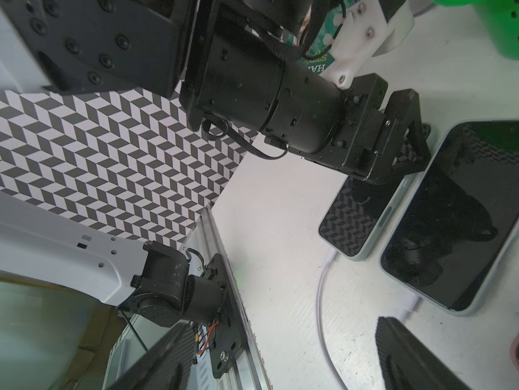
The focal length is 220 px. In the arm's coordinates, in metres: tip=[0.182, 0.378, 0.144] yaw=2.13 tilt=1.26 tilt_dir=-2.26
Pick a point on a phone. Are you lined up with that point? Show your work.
Phone: at (489, 169)
Going straight down, the gripper lands at: (390, 353)
Gap right in the picture ≈ 0.114 m
Gap up in the picture ≈ 0.105 m
Picture right, in the arm's axes = (cos(yaw), sin(yaw)) = (cos(2.13), sin(2.13)) = (-0.531, 0.848)
Picture up, in the arm's axes = (-sin(yaw), cos(yaw)) = (-0.848, -0.531)
Move = gap right × picture right + gap up × picture up = 0.114 × (-0.531, 0.848) + 0.105 × (-0.848, -0.531) = (-0.150, 0.041) m
Goal = tip + move = (0.182, 0.378) + (-0.150, 0.041) = (0.032, 0.419) m
Length of the move = √((-0.150)² + 0.041²) = 0.156 m
Lined up (within 0.02 m)? 0.156 ≥ 0.02, so no
